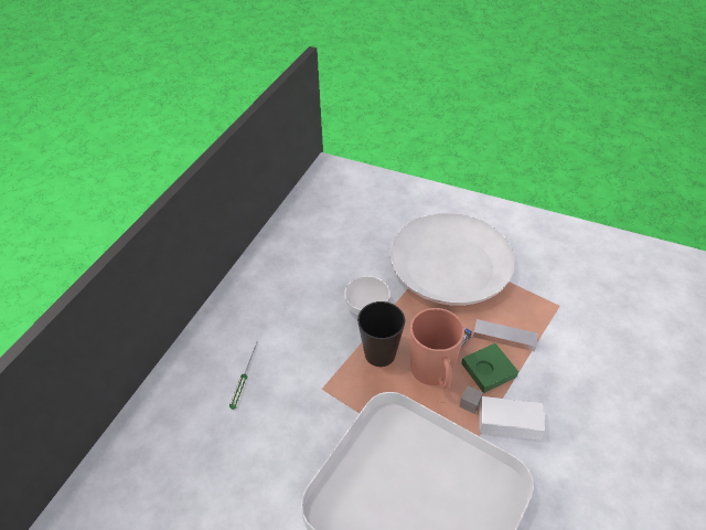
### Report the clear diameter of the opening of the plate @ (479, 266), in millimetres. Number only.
259

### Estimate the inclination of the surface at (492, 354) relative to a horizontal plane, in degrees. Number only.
0

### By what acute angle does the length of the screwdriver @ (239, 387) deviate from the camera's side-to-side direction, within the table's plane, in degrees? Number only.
79

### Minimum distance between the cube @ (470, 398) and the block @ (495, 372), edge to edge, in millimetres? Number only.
17

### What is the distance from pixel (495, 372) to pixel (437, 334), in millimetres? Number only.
125

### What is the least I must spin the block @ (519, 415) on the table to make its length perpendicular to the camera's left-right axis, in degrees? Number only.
81

